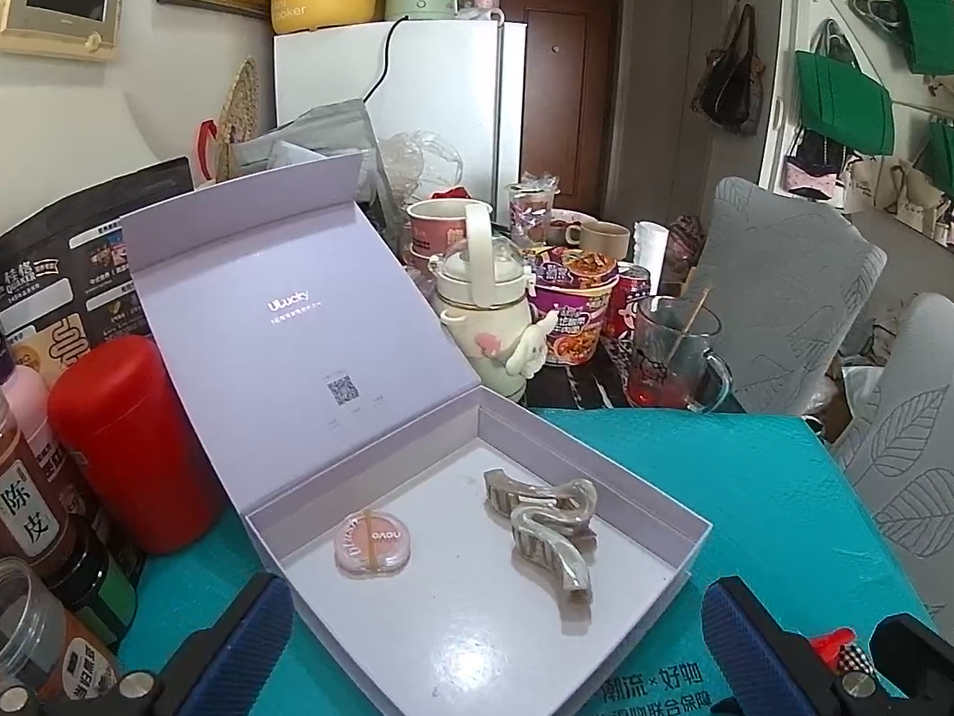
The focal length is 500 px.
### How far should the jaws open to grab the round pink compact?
roughly 2.1 inches

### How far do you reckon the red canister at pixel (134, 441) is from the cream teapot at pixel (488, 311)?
roughly 11.6 inches

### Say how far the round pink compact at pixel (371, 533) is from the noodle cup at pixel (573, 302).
roughly 12.4 inches

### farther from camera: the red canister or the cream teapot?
the cream teapot

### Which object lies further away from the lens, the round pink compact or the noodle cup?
the noodle cup

